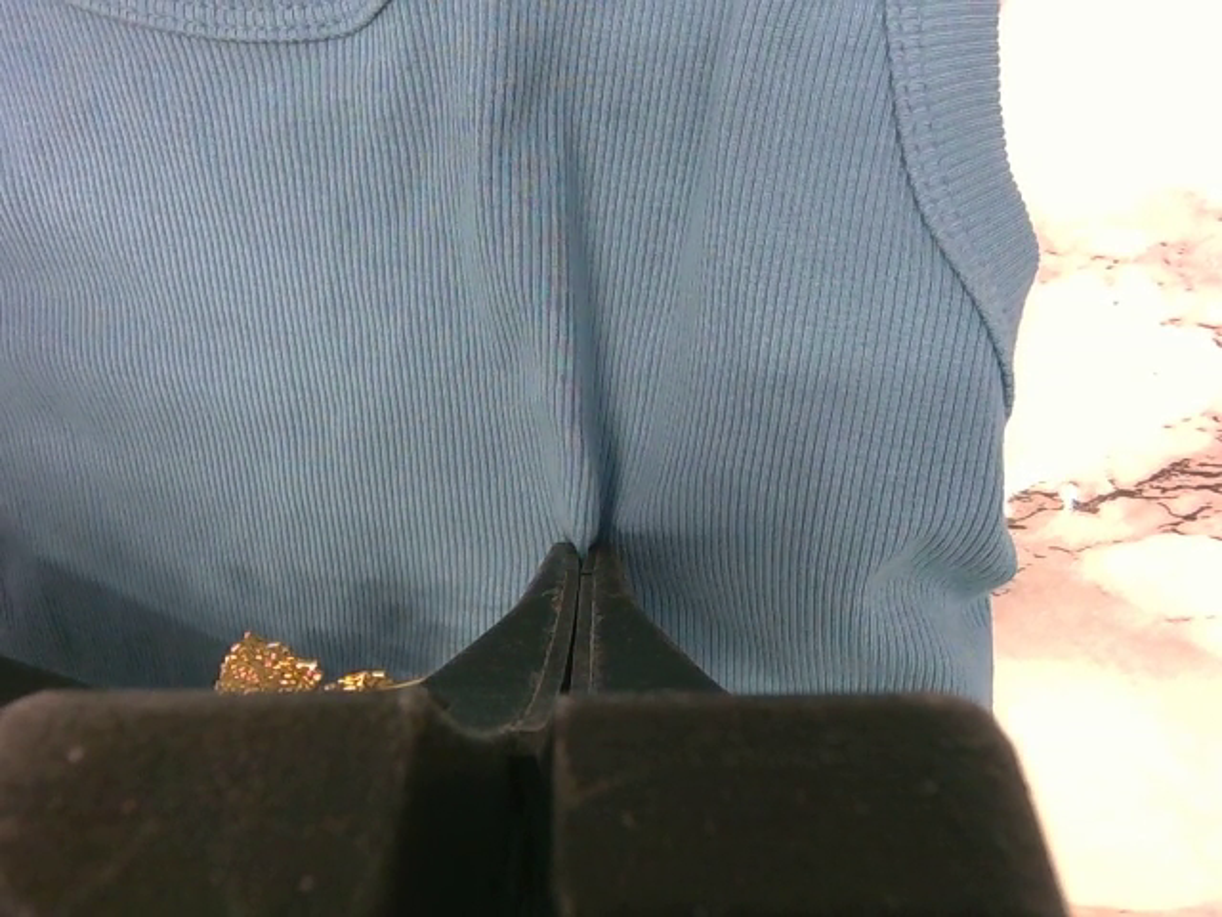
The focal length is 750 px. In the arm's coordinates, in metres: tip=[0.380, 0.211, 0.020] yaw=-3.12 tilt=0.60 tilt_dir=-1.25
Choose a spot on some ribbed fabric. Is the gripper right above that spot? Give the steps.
Ribbed fabric: at (396, 297)
Where the gripper would land: (587, 558)
Gap right in the image ≈ -0.035 m
Gap up in the image ≈ 0.052 m
Image right, in the arm's axes = (cos(yaw), sin(yaw)) = (cos(-3.12), sin(-3.12)) = (-1.000, -0.022)
Image up, in the arm's axes = (-sin(yaw), cos(yaw)) = (0.022, -1.000)
Move = gap right × image right + gap up × image up = -0.035 × (-1.000, -0.022) + 0.052 × (0.022, -1.000) = (0.036, -0.051) m
Target = tip + move = (0.380, 0.211) + (0.036, -0.051) = (0.416, 0.160) m
Distance to move = √(0.036² + (-0.051)²) = 0.062 m
Lined up (within 0.02 m)? 0.062 ≥ 0.02, so no
